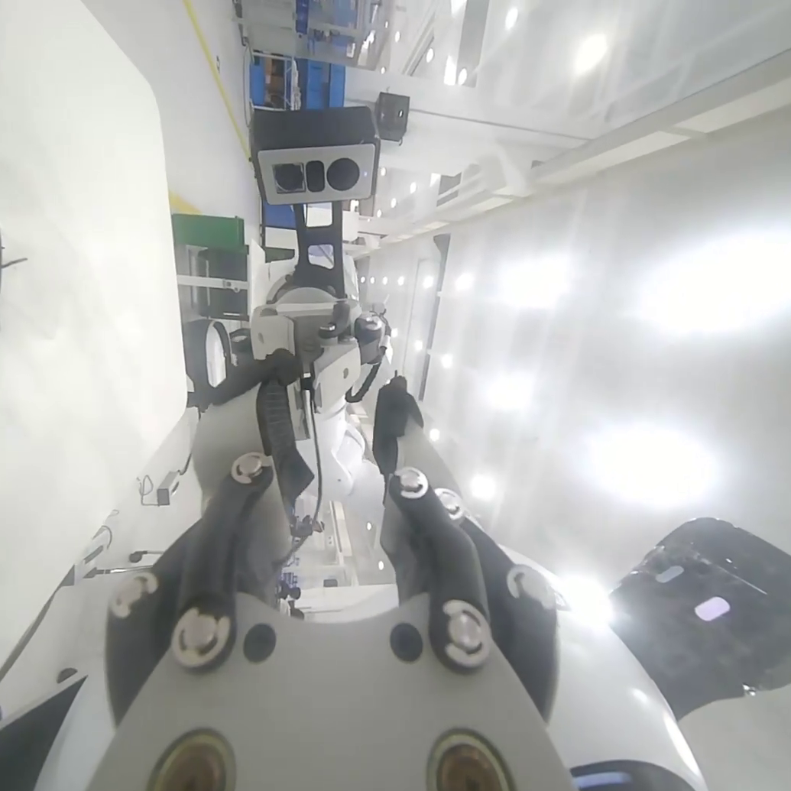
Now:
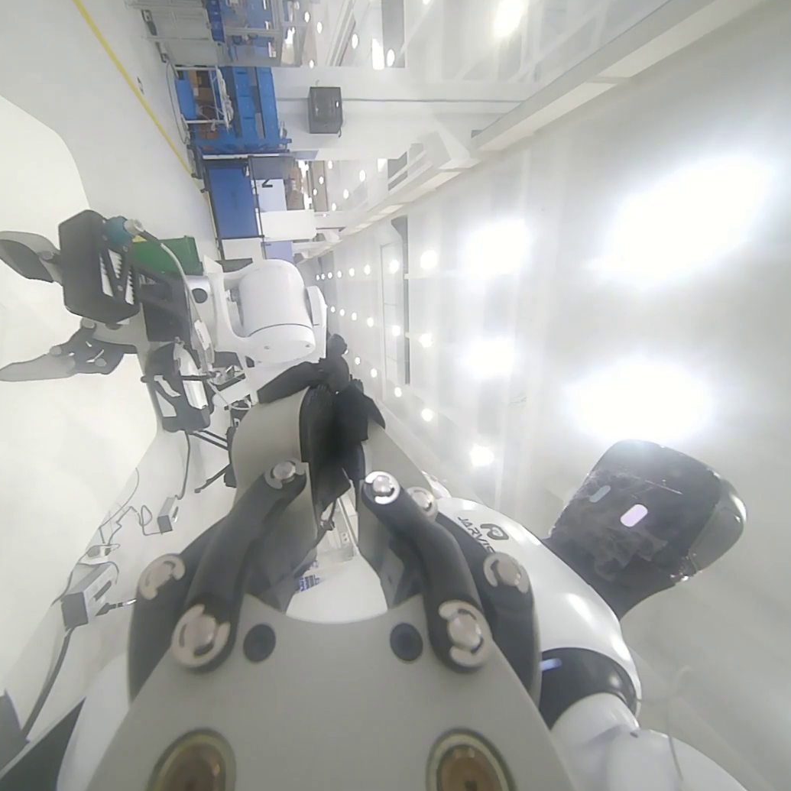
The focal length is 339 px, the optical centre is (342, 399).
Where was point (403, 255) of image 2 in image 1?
[439, 273]
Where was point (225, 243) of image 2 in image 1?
[268, 231]
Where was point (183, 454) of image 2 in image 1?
[191, 430]
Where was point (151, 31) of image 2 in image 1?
[237, 13]
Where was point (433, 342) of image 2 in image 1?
[454, 363]
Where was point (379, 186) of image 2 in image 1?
[428, 201]
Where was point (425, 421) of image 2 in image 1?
[431, 440]
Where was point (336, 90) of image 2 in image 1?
[405, 99]
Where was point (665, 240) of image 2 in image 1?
[715, 304]
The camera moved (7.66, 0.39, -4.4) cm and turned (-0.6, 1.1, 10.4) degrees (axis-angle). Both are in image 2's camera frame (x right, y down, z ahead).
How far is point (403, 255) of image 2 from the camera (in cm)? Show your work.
Same point in image 1: (439, 273)
Lens distortion: small
With the camera's turn undone = (439, 273) rotated by (0.6, -1.1, -10.4) degrees = (408, 255)
Parallax in x = 408 - 403 = 5 px, too small to triangulate
Depth by eye ~ 608.2 cm
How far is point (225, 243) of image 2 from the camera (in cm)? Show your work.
Same point in image 1: (268, 231)
Lens distortion: small
With the camera's turn undone = (268, 231) rotated by (0.6, -1.1, -10.4) degrees = (231, 243)
Parallax in x = 231 - 225 = 6 px, too small to triangulate
Depth by eye ~ 525.9 cm
